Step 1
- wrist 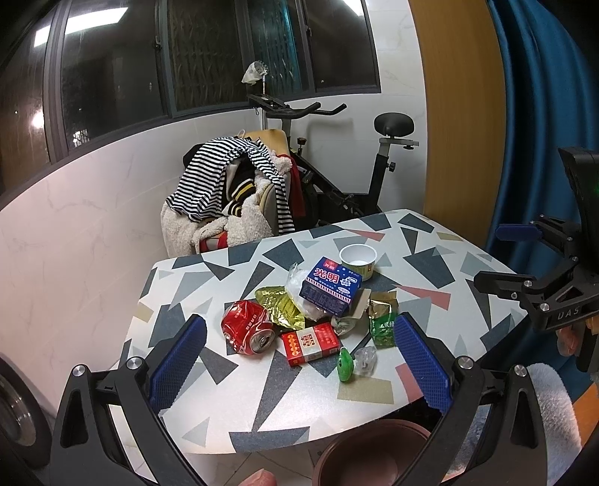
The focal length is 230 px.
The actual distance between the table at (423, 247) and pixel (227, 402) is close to 59.8 cm.
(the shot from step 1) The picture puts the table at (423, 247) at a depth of 57.9 cm.
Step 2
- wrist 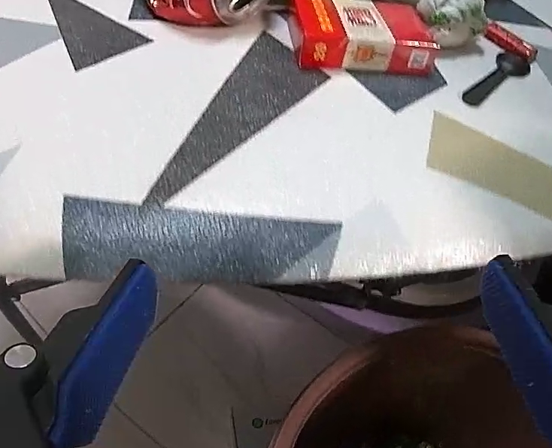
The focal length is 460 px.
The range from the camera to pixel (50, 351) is 8.0 cm.
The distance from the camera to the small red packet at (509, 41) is 31.3 cm.
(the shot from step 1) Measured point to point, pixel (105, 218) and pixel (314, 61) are 160.4 cm apart.
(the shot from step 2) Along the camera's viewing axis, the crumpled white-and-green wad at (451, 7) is 27.5 cm out.
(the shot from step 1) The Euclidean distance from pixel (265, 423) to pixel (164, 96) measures 159.5 cm.
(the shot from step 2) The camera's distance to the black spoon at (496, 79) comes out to 28.6 cm.
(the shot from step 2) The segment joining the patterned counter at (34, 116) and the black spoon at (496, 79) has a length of 29.5 cm.
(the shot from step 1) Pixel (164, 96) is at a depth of 99.9 cm.
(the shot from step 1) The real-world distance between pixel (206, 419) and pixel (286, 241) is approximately 54.3 cm.
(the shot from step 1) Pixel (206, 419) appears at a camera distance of 26.8 cm.
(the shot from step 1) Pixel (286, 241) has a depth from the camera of 71.3 cm.
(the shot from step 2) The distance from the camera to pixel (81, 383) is 7.6 cm.
